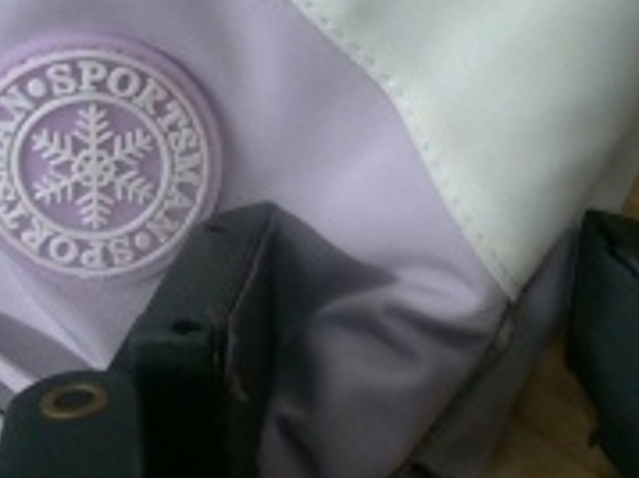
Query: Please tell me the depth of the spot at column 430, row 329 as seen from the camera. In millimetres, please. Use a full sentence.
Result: The distance from the camera to the spot at column 430, row 329 is 90 mm.
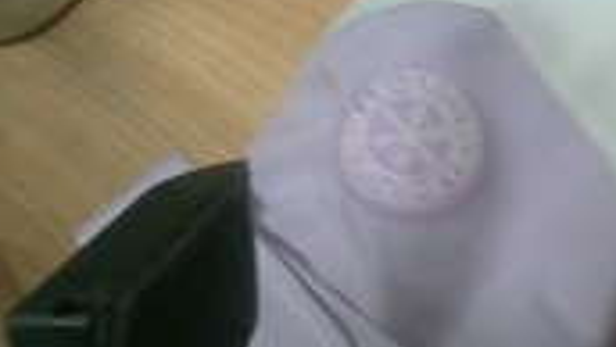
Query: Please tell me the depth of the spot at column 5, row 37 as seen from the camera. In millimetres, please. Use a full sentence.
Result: The distance from the camera to the spot at column 5, row 37 is 329 mm.
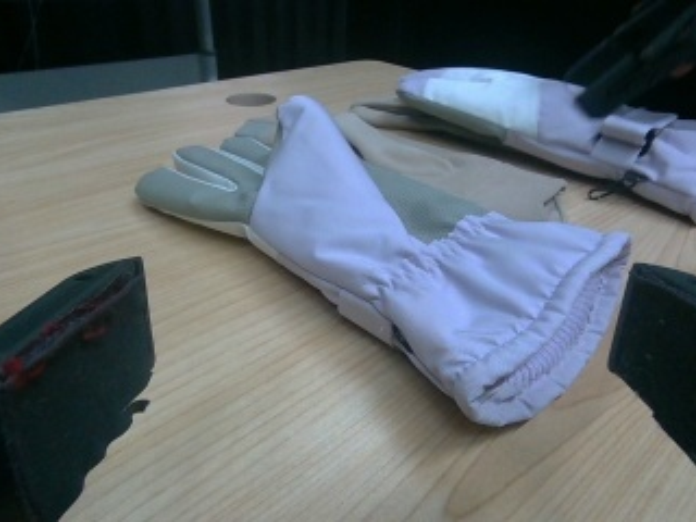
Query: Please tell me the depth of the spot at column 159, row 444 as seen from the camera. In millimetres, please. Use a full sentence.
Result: The distance from the camera to the spot at column 159, row 444 is 146 mm.
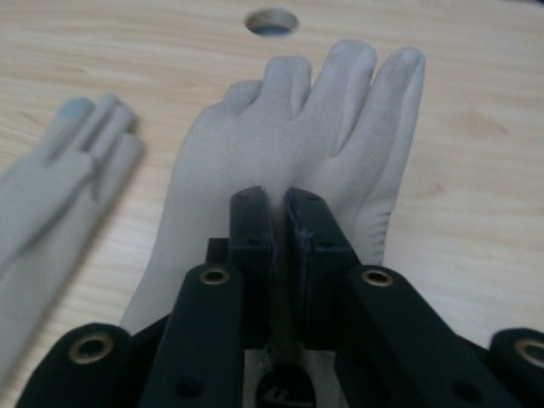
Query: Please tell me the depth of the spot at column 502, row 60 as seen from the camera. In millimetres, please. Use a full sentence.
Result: The distance from the camera to the spot at column 502, row 60 is 322 mm.
